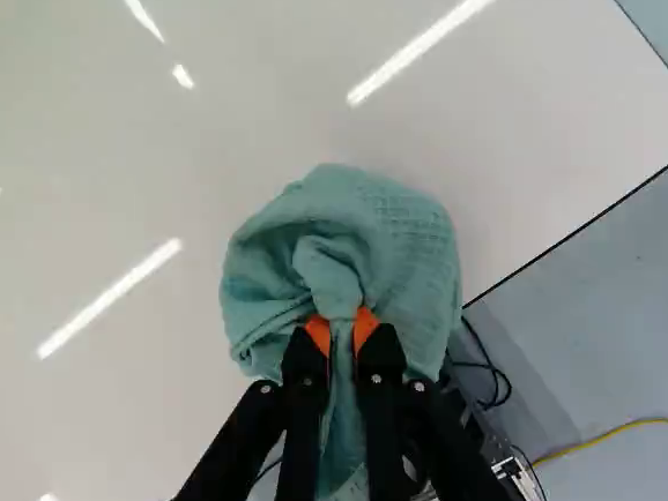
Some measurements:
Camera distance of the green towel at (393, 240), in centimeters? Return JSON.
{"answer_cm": 14.9}
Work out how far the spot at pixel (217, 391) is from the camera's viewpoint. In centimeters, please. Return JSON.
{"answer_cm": 22.0}
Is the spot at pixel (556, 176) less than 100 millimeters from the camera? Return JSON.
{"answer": false}
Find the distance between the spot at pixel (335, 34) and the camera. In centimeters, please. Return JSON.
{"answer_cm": 20.4}
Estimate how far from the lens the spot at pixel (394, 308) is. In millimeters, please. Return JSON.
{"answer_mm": 147}
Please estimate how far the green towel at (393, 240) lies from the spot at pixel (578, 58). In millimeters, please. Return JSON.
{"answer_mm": 181}
